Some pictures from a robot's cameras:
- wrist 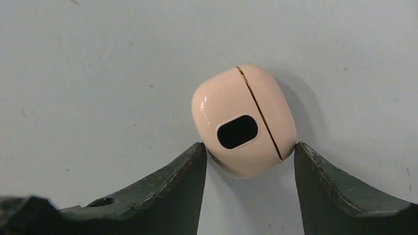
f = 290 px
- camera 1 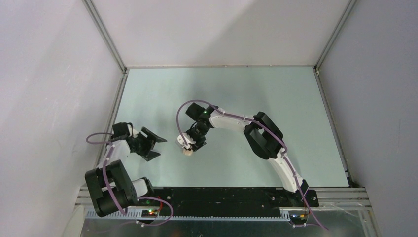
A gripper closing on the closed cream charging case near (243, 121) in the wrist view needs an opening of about 0.043m.
